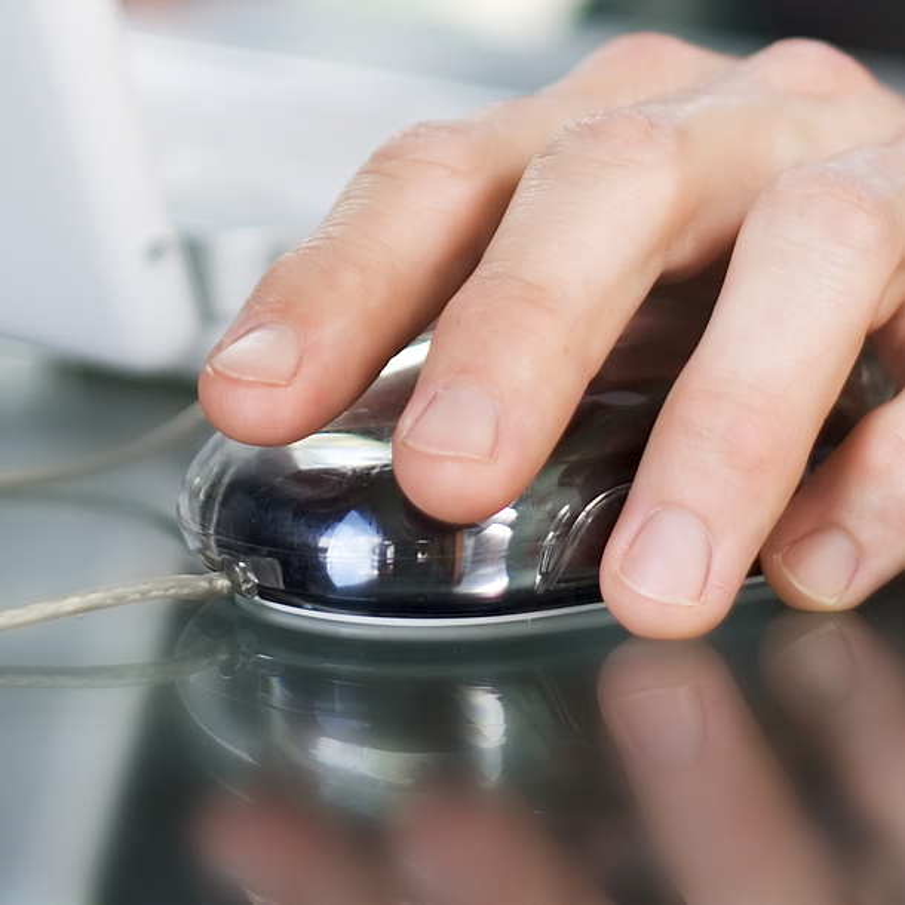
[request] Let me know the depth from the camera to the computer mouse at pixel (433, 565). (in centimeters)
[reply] Roughly 24.1 cm
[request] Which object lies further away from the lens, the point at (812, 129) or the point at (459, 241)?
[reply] The point at (812, 129)
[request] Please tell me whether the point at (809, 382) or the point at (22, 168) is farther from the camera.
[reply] The point at (22, 168)
